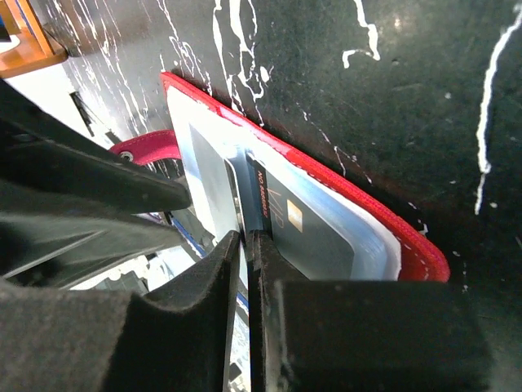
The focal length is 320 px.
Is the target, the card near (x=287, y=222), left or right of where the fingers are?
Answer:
right
